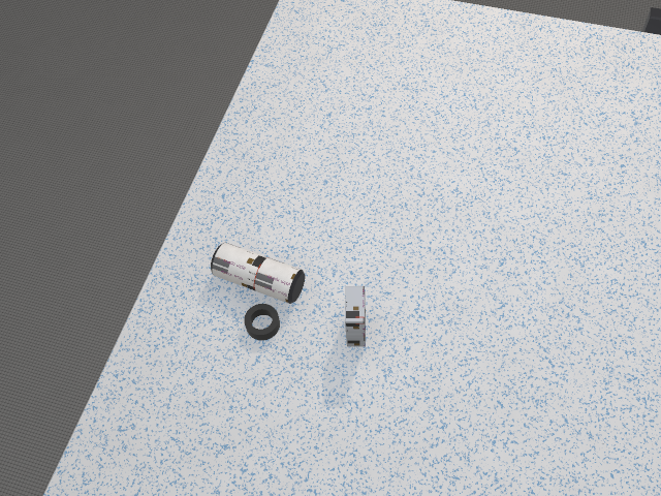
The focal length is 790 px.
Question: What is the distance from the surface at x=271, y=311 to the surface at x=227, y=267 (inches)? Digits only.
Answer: 3.6

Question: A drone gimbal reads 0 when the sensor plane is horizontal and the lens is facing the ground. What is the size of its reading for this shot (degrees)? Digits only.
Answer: 31

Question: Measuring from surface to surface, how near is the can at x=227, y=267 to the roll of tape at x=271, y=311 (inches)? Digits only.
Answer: 0.5

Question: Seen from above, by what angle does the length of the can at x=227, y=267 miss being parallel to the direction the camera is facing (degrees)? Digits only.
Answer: 62

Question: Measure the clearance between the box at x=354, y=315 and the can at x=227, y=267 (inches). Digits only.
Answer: 3.0

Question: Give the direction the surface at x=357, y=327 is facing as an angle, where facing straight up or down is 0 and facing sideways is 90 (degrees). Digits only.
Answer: 89

